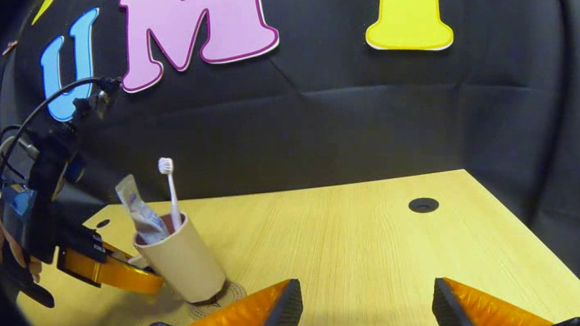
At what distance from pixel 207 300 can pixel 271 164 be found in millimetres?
338

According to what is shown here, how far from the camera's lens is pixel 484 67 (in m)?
0.363

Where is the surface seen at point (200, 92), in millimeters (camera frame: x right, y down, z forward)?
(-183, -155, 489)

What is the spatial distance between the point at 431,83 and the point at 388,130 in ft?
0.439

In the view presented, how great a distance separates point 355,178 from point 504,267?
363mm

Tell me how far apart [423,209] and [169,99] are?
541 millimetres

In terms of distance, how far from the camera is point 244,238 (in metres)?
0.415

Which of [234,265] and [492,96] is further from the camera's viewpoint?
[492,96]

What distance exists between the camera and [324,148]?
51.4cm

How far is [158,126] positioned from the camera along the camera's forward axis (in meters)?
0.541

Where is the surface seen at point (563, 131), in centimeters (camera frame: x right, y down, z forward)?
(53.4, -8.1, 31.0)

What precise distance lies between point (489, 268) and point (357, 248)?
17.4 centimetres

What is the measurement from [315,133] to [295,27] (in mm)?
229

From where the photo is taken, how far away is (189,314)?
258 mm

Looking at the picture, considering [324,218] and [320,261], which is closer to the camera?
[320,261]

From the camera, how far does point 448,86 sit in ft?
1.321

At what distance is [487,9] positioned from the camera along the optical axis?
303 mm

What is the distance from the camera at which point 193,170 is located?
1.954ft

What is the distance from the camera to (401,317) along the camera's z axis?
0.197 m

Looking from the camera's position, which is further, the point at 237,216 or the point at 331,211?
the point at 237,216

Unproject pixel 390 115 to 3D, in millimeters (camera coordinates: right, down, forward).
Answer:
(183, -102, 457)
